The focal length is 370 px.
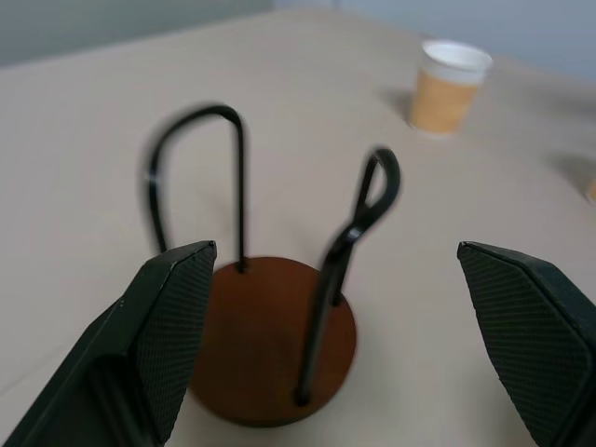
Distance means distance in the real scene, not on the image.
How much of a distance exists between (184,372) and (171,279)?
0.86 inches

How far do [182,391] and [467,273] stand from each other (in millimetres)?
77

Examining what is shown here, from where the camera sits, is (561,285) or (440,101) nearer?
(561,285)

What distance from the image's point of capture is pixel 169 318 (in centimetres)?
7.0

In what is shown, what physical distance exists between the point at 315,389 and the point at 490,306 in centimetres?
11.2

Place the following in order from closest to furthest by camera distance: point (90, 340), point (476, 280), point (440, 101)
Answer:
point (90, 340) < point (476, 280) < point (440, 101)

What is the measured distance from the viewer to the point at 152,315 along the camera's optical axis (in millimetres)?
64

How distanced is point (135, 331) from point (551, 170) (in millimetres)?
439

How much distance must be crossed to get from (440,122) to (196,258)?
0.382 meters

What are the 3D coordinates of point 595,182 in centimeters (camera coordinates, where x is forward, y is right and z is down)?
(33.7, 27.7, -4.0)

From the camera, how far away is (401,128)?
42.4cm

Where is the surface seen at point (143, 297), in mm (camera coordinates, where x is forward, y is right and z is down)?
(67, -28, 13)

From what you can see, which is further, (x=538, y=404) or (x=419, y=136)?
(x=419, y=136)

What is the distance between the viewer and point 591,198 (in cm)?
33.7

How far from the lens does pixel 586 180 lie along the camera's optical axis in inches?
14.59

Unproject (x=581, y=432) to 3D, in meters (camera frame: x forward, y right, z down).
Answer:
(0.063, 0.049, 0.036)

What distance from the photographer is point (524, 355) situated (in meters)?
0.073

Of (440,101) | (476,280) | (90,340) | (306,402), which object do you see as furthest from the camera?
(440,101)

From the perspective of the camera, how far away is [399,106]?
46.2cm

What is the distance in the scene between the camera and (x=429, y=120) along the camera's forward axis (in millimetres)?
402

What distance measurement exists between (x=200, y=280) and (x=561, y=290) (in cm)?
7.8

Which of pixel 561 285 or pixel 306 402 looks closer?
pixel 561 285

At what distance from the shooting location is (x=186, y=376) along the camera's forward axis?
0.262 ft
